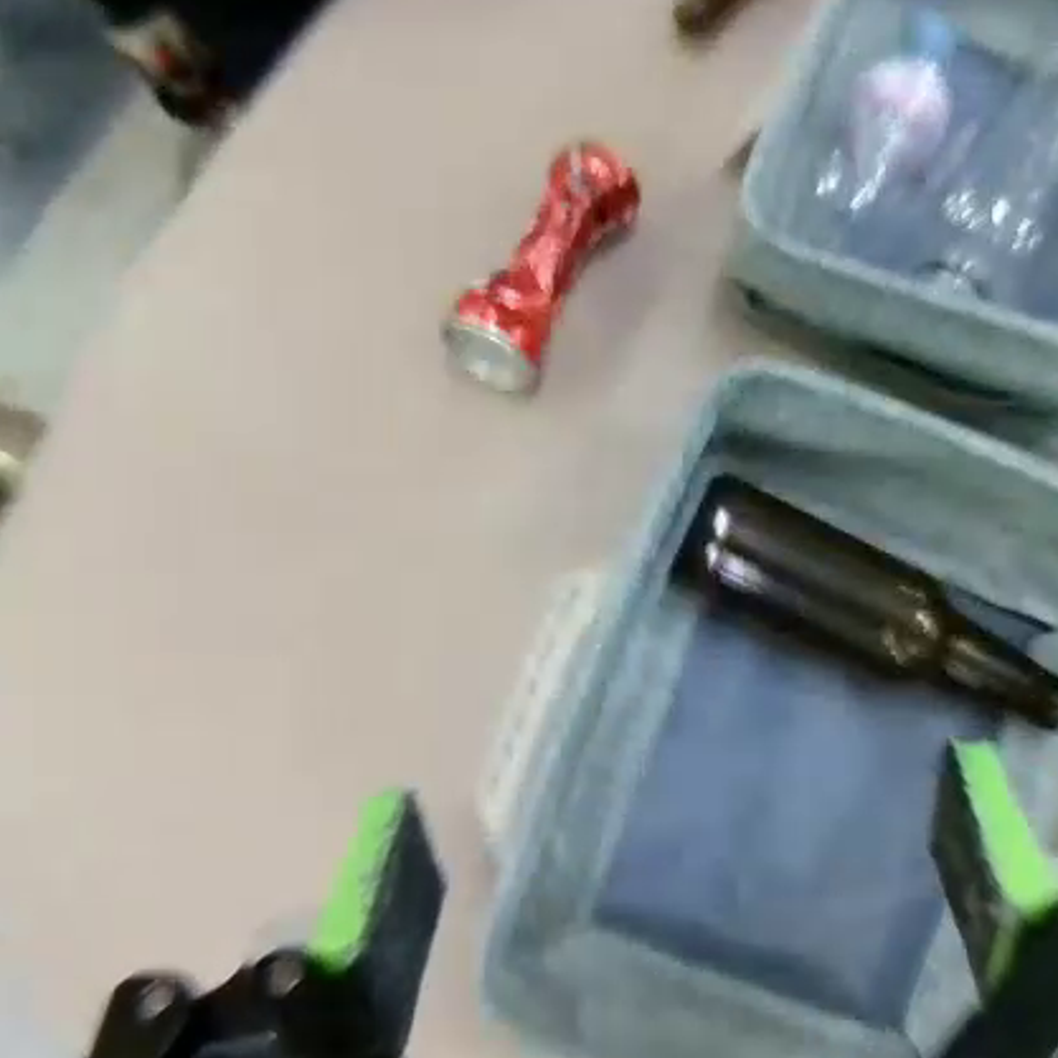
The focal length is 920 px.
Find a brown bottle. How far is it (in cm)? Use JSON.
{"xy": [762, 556], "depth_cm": 37.5}
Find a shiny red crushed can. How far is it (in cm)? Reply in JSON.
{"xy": [498, 331], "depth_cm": 40.2}
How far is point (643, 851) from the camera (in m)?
0.39
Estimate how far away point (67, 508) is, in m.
0.43
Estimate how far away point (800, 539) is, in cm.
37.7
